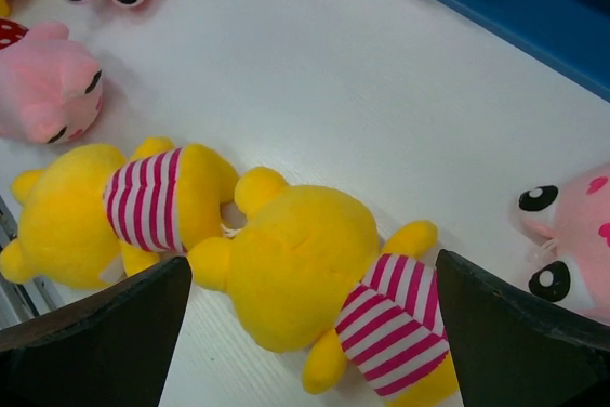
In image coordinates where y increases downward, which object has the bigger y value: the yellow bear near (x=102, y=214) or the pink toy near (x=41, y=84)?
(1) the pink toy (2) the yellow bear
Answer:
2
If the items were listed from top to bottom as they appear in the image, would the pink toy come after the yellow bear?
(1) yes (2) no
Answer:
2
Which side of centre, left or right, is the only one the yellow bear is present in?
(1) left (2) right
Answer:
1
